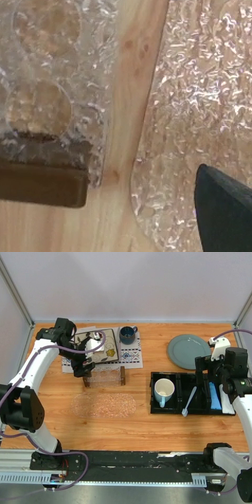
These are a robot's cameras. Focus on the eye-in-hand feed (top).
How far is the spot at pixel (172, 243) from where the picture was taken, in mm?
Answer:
Approx. 328 millimetres.
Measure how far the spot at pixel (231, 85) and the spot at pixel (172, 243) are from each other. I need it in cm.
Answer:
Approx. 11.6 centimetres.
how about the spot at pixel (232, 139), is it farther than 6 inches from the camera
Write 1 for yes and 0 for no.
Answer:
1
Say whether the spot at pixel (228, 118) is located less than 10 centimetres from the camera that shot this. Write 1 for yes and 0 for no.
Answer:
0
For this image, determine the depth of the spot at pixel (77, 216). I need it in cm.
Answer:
Approx. 32.2 centimetres.
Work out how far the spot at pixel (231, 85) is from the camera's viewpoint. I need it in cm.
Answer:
Approx. 30.5 centimetres.
